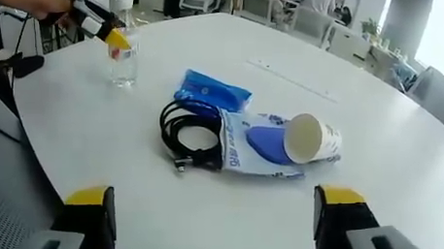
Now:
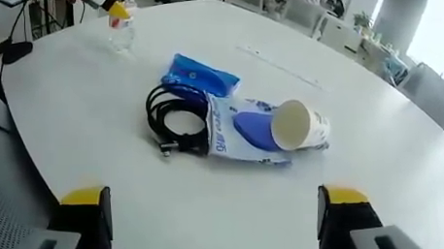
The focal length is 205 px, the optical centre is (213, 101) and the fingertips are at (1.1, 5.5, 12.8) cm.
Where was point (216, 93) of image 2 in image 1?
[228, 108]
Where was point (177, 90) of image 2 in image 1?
[190, 106]
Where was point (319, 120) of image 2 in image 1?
[331, 132]
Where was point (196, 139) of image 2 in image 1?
[210, 154]
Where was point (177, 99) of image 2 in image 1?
[190, 114]
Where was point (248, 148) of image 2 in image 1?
[261, 162]
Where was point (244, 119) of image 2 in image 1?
[256, 134]
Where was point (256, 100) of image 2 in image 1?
[269, 114]
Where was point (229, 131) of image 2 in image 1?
[242, 146]
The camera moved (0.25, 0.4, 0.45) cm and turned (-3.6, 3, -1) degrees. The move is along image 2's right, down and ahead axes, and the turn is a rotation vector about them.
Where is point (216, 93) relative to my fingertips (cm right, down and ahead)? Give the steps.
Same point in image 1: (228, 108)
Lens distortion: small
Without the rotation = (228, 108) rotated by (3.6, -3, 1) degrees = (217, 95)
Shift in y = 95 - 93 = 2 px, too small to triangulate
Depth ≈ 36.6 cm
Right of the camera = (x - centre x) * depth / focal length = (216 - 213) * 36.6 / 205 = 0.5 cm
Down from the camera = (y - centre y) * depth / focal length = (93 - 101) * 36.6 / 205 = -1.4 cm
Offset = (right, down, depth) - fingertips = (0.5, -1.4, 36.6) - (1.1, 5.5, 12.8) = (-0.6, -6.9, 23.8) cm
Between the fingers? no
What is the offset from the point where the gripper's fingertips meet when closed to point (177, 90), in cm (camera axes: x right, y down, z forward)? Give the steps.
Same point in image 1: (190, 106)
Lens distortion: small
Without the rotation = (190, 106) rotated by (3.6, -3, 1) degrees = (179, 93)
Shift in y = 93 - 90 = 3 px, too small to triangulate
Depth ≈ 35.6 cm
Right of the camera = (x - centre x) * depth / focal length = (177 - 213) * 35.6 / 205 = -6.3 cm
Down from the camera = (y - centre y) * depth / focal length = (90 - 101) * 35.6 / 205 = -1.9 cm
Offset = (right, down, depth) - fingertips = (-6.3, -1.9, 35.6) - (1.1, 5.5, 12.8) = (-7.4, -7.4, 22.8) cm
Between the fingers? no
